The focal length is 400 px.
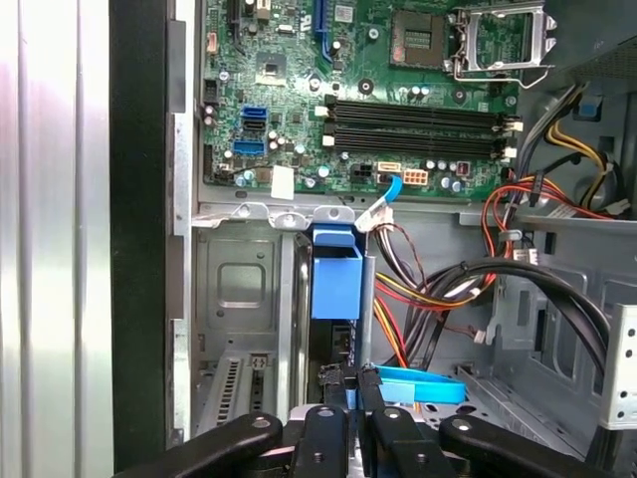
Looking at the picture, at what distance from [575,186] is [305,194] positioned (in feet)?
0.79

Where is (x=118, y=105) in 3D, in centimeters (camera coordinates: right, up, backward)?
(-6.8, 4.8, -13.4)

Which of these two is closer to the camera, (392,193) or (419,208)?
(392,193)

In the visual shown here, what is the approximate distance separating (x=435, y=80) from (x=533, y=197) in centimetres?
11.7

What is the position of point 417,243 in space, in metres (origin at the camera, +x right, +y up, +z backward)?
(0.083, 0.000, -0.329)

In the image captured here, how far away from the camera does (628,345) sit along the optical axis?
0.18 m

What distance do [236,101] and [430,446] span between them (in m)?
0.26

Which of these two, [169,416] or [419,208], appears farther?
[419,208]

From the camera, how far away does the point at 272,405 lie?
24.0 cm

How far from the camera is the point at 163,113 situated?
136 millimetres

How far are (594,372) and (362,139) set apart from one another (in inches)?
8.45

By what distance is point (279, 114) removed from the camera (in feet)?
0.96

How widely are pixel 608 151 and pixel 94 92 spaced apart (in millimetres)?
427

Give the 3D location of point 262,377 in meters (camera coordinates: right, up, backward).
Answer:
(-0.040, -0.095, -0.278)

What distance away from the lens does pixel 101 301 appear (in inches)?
12.13

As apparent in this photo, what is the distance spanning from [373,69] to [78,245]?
0.27 meters

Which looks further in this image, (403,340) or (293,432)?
(403,340)

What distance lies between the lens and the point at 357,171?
0.30 meters

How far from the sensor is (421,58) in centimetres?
30.2

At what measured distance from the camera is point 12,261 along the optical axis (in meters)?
0.30

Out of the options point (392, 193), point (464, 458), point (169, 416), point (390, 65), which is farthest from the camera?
point (390, 65)

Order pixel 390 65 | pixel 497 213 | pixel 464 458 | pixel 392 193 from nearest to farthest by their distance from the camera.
1. pixel 464 458
2. pixel 392 193
3. pixel 390 65
4. pixel 497 213

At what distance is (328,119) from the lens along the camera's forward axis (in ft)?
0.96
